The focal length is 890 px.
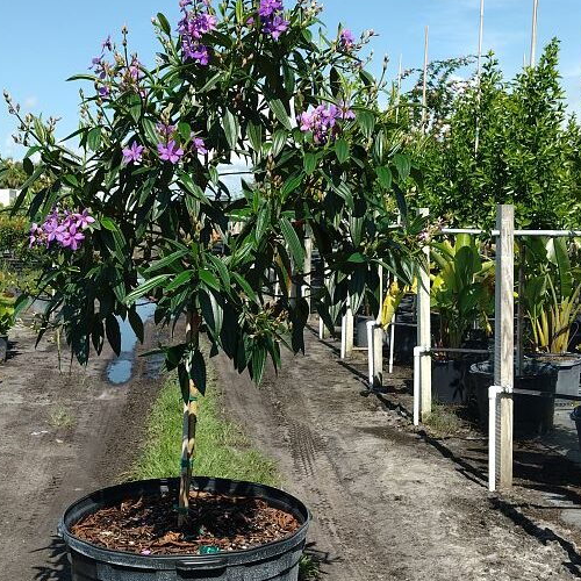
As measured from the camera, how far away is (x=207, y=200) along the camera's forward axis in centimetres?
319

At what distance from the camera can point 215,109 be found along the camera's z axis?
10.8 ft

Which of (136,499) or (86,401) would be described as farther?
(86,401)

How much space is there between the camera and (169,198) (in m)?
3.14

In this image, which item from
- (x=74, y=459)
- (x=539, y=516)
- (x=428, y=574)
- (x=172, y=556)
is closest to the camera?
(x=172, y=556)

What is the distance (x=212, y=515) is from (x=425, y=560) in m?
1.79

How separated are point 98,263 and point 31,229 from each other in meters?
0.28

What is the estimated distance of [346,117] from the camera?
3211 millimetres

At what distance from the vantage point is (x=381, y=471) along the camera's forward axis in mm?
6956

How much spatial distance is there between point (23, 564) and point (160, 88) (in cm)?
307

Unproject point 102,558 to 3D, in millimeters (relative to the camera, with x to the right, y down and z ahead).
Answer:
(-669, 953, 3168)

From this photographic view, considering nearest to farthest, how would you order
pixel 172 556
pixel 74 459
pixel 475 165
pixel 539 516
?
pixel 172 556 → pixel 539 516 → pixel 74 459 → pixel 475 165

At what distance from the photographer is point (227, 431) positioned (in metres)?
7.94

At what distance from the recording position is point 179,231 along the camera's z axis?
140 inches

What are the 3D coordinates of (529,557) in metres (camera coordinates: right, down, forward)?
(1.35, 1.51, 5.20)

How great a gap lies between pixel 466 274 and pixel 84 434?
436 cm

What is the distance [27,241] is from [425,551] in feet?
10.4

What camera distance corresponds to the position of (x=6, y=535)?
214 inches

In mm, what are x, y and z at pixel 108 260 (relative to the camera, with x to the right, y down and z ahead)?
(-657, -107, 3181)

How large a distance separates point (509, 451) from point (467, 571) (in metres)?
1.53

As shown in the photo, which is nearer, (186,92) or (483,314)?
(186,92)

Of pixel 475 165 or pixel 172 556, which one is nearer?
pixel 172 556

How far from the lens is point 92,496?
3.89 metres
